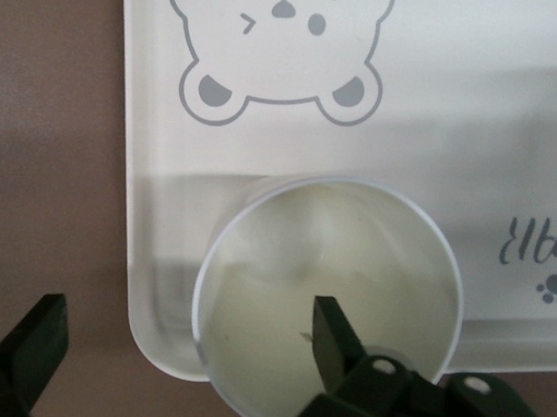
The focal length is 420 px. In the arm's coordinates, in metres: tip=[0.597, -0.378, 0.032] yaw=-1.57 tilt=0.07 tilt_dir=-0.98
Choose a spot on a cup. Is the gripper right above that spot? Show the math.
Cup: pixel (296, 239)
Where the gripper would land: (190, 287)
Gap right in the picture ≈ 0.050 m
Gap up in the picture ≈ 0.023 m
Picture right, in the arm's axes = (cos(yaw), sin(yaw)) = (cos(-1.57), sin(-1.57)) = (0.001, -1.000)
Picture up, in the arm's axes = (-sin(yaw), cos(yaw)) = (1.000, 0.001)
Move = gap right · picture right + gap up · picture up = 0.050 · (0.001, -1.000) + 0.023 · (1.000, 0.001) = (0.023, -0.050) m
New position = tip + move = (0.597, -0.378) + (0.023, -0.050) = (0.620, -0.428) m
Distance to move = √(0.023² + (-0.050)²) = 0.055 m
Lined up (within 0.02 m)? 0.055 ≥ 0.02, so no
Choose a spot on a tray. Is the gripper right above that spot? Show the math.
Tray: pixel (362, 35)
Where the gripper would land: (190, 287)
Gap right in the picture ≈ 0.081 m
Gap up in the picture ≈ 0.117 m
Picture right, in the arm's axes = (cos(yaw), sin(yaw)) = (cos(-1.57), sin(-1.57)) = (0.001, -1.000)
Picture up, in the arm's axes = (-sin(yaw), cos(yaw)) = (1.000, 0.001)
Move = gap right · picture right + gap up · picture up = 0.081 · (0.001, -1.000) + 0.117 · (1.000, 0.001) = (0.117, -0.081) m
New position = tip + move = (0.597, -0.378) + (0.117, -0.081) = (0.714, -0.459) m
Distance to move = √(0.117² + (-0.081)²) = 0.142 m
Lined up (within 0.02 m)? 0.142 ≥ 0.02, so no
